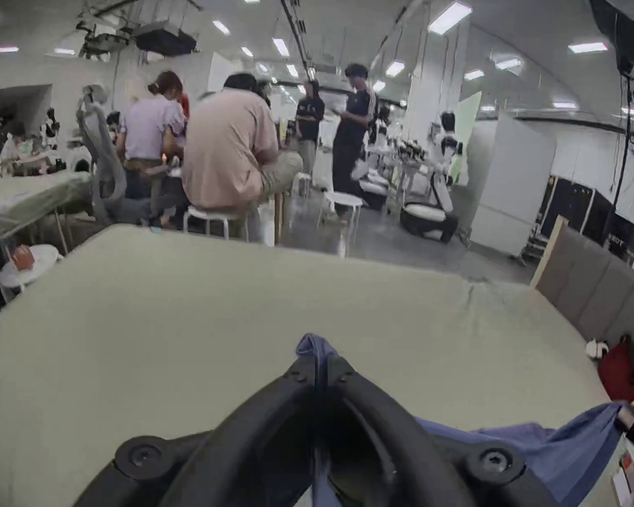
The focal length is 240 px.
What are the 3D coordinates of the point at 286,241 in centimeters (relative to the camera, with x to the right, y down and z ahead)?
(-26.9, -10.7, 216.2)

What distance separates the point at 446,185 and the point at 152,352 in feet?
10.193

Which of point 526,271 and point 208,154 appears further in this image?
point 526,271

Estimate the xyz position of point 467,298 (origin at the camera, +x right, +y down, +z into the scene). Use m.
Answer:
(0.520, 0.154, 0.736)

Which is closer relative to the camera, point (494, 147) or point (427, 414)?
point (427, 414)

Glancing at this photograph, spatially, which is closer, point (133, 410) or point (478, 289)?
point (133, 410)

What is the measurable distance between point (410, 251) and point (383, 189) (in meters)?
1.452

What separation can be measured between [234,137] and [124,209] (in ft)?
2.693

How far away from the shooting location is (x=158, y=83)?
1.072 m

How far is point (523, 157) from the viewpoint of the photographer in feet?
7.072

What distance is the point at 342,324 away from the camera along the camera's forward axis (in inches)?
21.73

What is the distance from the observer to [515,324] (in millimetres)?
620

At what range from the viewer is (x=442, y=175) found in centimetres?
255.6

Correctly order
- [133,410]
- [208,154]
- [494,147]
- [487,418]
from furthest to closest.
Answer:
1. [494,147]
2. [208,154]
3. [487,418]
4. [133,410]

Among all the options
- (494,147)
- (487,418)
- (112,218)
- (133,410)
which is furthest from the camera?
(494,147)

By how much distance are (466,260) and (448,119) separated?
1635 mm

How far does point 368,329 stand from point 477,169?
3.154m

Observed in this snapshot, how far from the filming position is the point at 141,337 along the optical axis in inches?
15.49

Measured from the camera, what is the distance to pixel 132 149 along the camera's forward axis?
110.2 centimetres

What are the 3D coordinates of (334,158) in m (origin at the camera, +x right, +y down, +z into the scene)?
(0.177, -0.948, 2.333)

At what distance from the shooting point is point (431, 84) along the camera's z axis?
4279 millimetres

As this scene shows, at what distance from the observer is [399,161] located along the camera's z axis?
351.8 centimetres

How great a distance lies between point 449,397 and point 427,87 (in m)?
6.063
